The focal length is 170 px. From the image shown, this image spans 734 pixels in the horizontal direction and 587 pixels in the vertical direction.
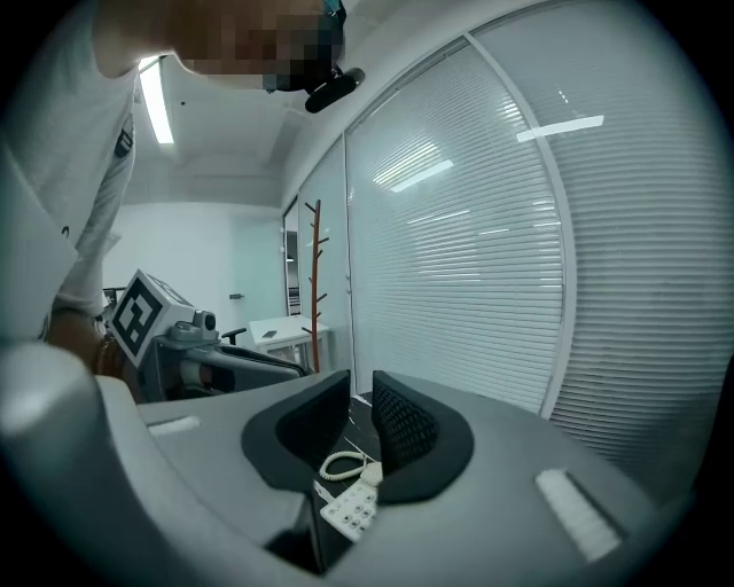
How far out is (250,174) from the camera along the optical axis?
2.432 metres

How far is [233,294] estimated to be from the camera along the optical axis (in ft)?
7.935

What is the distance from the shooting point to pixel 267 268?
2.722 meters

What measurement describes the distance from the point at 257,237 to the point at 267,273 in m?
0.636

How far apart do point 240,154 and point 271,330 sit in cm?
313.5

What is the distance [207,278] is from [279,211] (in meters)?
1.662

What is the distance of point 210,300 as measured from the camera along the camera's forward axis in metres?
2.213

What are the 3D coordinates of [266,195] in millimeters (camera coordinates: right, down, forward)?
(-1761, -1682, 2632)

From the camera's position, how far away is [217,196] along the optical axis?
2.166m

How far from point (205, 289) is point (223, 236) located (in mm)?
891

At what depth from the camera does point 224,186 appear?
2208 millimetres

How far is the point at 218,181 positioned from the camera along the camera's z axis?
213.6 centimetres

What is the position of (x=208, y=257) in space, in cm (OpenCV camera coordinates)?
(-249.7, -51.3, 217.7)

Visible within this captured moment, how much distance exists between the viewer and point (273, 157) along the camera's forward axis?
2492 mm

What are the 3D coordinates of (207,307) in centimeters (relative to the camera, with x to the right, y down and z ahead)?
(-250.7, 28.9, 217.9)

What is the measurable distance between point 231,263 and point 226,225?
25.22 inches

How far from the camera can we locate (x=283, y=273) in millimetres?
2876

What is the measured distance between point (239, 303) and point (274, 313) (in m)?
0.620
